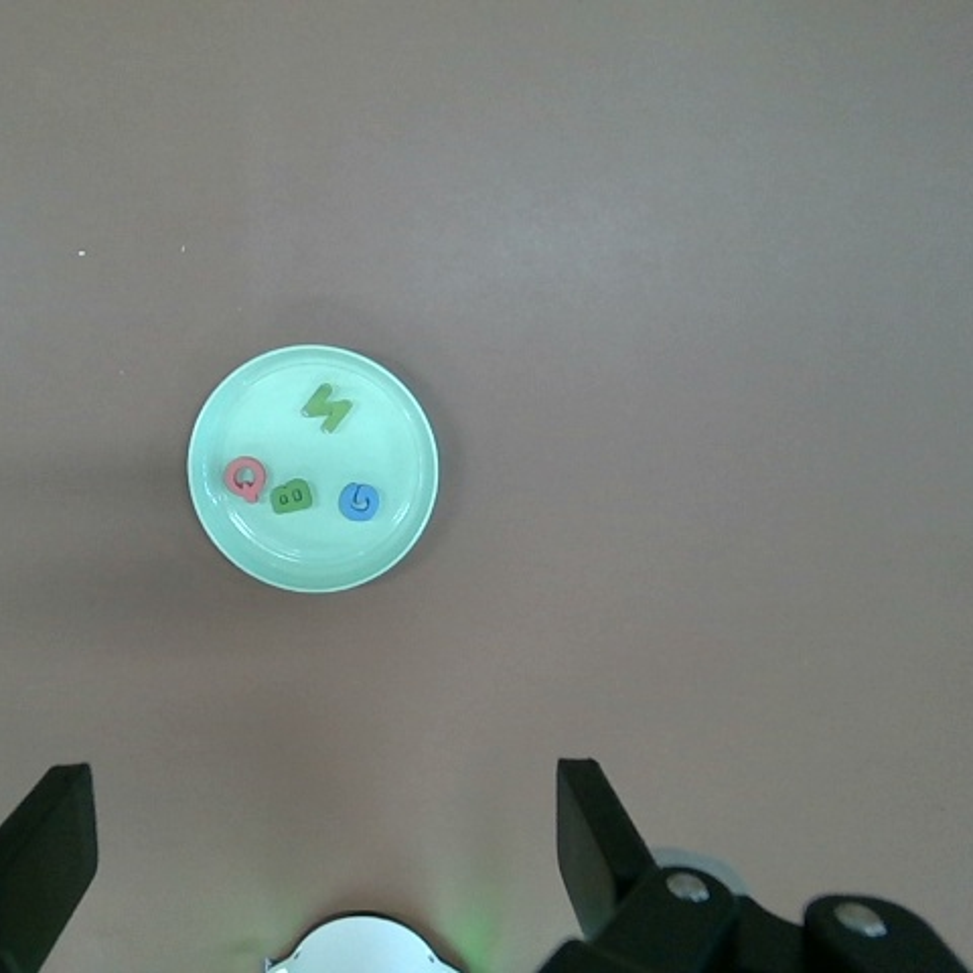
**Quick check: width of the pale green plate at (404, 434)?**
0.199m

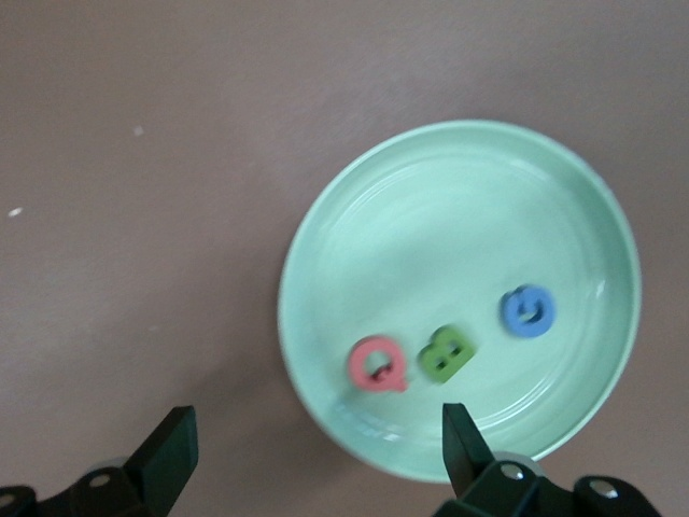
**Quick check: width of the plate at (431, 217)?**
0.199m

